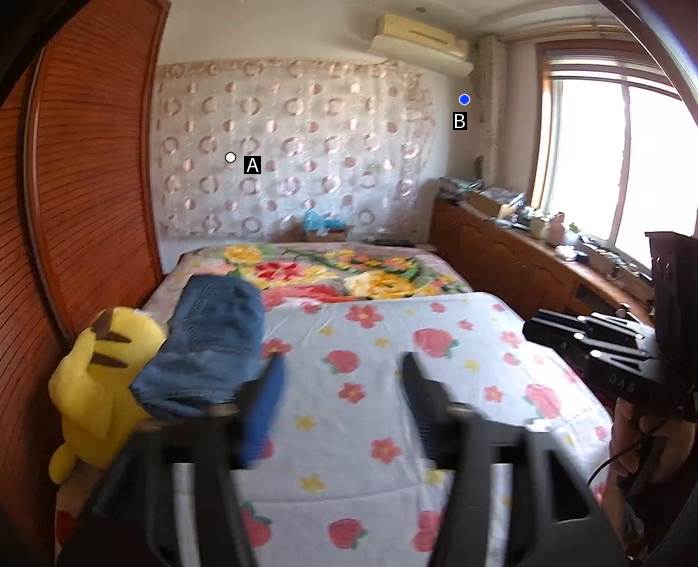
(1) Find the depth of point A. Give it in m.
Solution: 1.65
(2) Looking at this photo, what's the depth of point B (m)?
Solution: 1.72
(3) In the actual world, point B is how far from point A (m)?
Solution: 2.00
